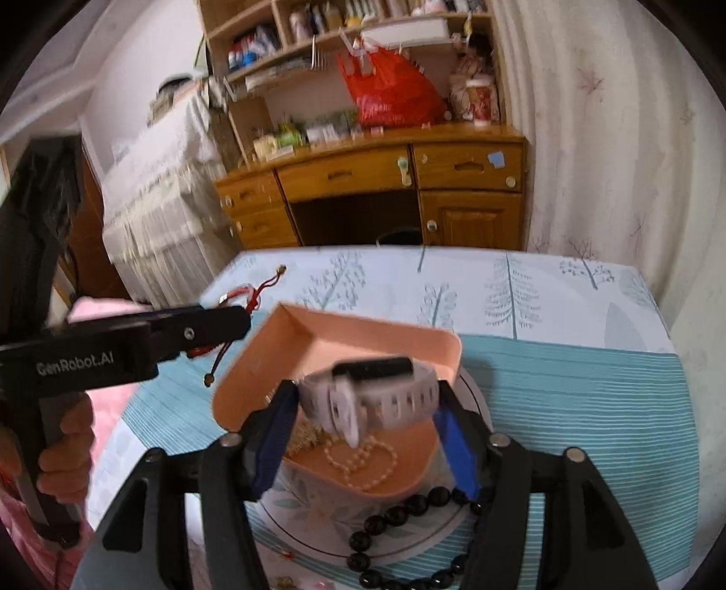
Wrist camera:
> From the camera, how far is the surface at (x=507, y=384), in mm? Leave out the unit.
199
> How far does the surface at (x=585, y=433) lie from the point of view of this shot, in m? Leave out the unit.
0.147
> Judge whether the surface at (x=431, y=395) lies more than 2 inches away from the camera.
Yes
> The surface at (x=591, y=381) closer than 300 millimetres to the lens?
Yes
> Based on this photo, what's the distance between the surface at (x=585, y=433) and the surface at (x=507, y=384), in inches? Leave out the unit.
3.2
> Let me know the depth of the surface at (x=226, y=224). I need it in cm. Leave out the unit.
116.8
